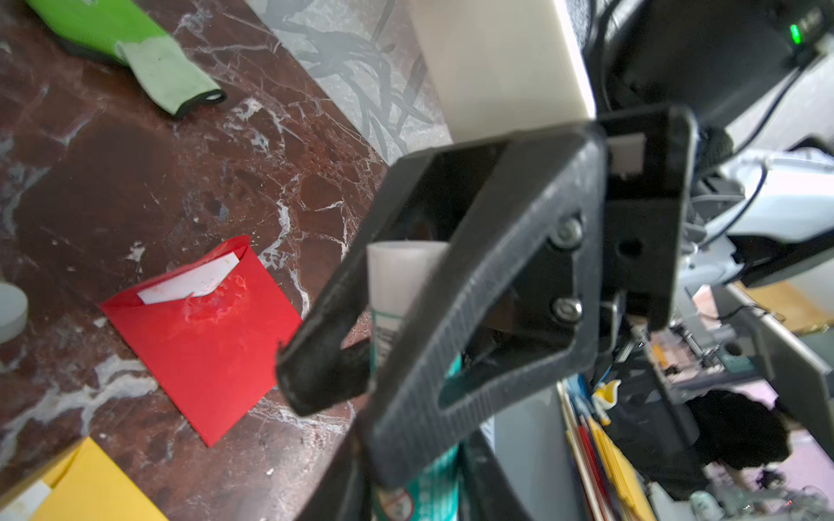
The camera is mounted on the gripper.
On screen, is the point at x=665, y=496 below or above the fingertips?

Below.

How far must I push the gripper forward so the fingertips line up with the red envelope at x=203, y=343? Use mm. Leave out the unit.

103

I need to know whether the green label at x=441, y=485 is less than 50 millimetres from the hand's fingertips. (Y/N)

Y.

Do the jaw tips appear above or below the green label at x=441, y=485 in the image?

Above.

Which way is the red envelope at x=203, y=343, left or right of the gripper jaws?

left

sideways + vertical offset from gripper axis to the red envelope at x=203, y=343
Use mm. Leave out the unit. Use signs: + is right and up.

(-155, -61)

